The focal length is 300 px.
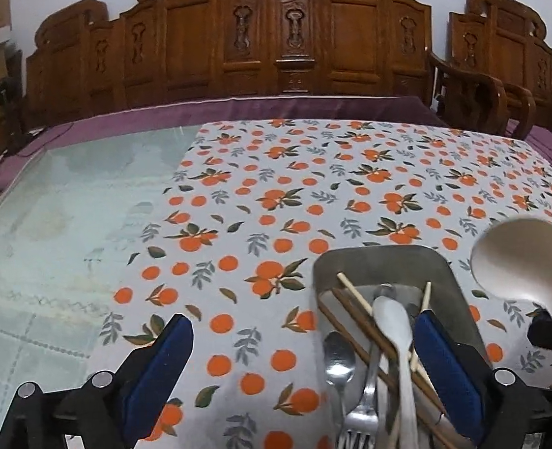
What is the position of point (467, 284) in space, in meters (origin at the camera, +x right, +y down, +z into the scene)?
(0.206, 0.064, 0.275)

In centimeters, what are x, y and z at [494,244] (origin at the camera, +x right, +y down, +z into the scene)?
(10.7, 0.9, 12.1)

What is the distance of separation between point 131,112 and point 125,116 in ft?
0.109

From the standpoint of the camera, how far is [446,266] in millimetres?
232

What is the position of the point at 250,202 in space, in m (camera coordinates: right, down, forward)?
(-0.034, -0.029, 0.402)

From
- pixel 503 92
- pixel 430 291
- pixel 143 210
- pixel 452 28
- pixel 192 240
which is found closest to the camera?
pixel 430 291

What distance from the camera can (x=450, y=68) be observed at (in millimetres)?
854

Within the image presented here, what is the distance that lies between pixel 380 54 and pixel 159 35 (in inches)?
37.91

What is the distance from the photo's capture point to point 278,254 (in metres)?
0.326

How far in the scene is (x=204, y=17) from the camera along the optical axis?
1.050m

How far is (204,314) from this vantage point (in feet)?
0.885

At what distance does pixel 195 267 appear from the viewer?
0.316 m

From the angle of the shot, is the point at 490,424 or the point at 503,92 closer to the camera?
the point at 490,424

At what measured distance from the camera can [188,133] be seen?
0.607 meters

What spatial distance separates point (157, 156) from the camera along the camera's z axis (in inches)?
21.11

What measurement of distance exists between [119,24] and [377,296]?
1.535 m

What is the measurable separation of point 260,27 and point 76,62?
3.117 feet

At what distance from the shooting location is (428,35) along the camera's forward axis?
3.298 ft

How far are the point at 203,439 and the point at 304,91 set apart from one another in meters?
1.229

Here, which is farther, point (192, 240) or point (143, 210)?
point (143, 210)

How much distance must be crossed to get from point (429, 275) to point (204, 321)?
0.215 m

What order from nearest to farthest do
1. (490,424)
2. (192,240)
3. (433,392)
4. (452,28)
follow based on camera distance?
(490,424), (433,392), (192,240), (452,28)
